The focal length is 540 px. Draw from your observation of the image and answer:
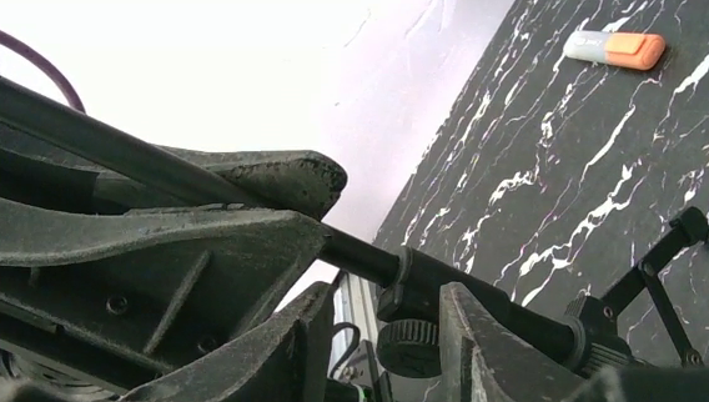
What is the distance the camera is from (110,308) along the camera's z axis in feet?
0.563

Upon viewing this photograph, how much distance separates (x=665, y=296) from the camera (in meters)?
0.252

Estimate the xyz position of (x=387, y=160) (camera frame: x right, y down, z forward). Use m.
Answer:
(0.046, -0.054, 0.732)

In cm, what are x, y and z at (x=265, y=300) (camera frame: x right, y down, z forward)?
(-2.5, 2.8, 15.7)

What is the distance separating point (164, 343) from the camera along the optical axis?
0.568 feet

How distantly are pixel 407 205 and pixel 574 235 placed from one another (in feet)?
1.149

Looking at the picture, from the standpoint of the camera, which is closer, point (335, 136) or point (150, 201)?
point (150, 201)

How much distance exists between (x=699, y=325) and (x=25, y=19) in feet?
2.396

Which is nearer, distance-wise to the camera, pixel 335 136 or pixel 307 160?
pixel 307 160

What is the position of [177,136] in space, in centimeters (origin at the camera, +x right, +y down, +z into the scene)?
(-22.0, -8.0, 71.2)

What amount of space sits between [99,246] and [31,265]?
0.070ft

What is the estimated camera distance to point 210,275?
0.520 ft

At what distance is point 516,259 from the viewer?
39.8 centimetres

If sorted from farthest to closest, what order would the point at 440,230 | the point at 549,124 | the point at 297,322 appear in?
the point at 440,230, the point at 549,124, the point at 297,322

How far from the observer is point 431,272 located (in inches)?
6.19

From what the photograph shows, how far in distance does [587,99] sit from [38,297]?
1.232 feet

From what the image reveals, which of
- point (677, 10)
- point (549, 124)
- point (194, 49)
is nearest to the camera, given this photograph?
point (677, 10)

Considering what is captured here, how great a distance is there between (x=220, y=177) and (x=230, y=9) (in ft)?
1.884

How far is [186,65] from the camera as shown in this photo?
0.685 metres

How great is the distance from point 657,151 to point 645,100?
4.7 cm

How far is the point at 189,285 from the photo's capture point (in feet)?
0.517

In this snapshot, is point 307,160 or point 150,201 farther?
point 150,201

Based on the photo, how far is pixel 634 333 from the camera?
262 mm
